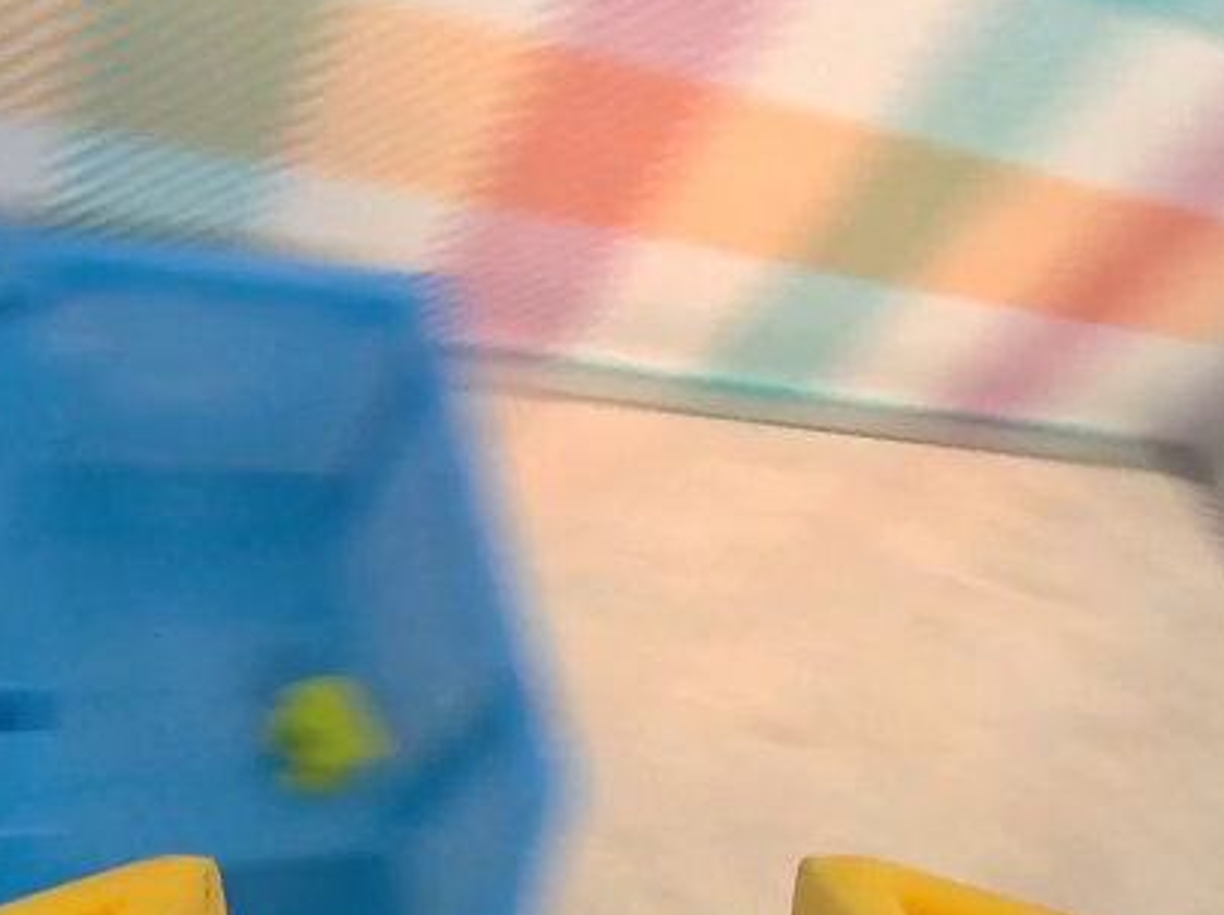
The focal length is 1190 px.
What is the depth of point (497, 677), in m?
0.370
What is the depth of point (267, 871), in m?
0.405
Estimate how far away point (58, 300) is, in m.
0.398
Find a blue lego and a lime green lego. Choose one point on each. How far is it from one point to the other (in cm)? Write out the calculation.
Blue lego: at (28, 693), depth: about 29.6 cm
Lime green lego: at (324, 726), depth: about 41.3 cm
Gap across the image: about 6.6 cm
Depth gap = 41.3 - 29.6 = 11.7 cm
Total distance = sqrt(gap across the image^2 + depth gap^2) = sqrt(6.6^2 + 11.7^2) = 13.4 cm
